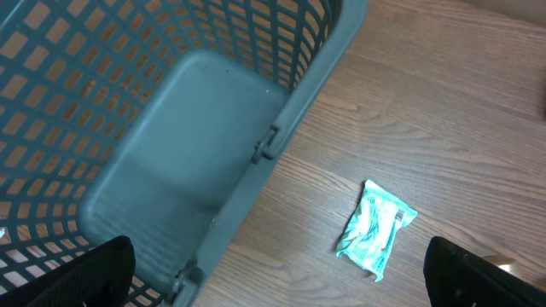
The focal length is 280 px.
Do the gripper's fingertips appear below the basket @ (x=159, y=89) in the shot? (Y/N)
Y.
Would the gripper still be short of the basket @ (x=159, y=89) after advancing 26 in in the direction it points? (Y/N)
N.
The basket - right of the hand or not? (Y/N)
N.
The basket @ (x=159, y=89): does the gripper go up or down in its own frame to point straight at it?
Down.
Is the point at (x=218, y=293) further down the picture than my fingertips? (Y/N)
Y.
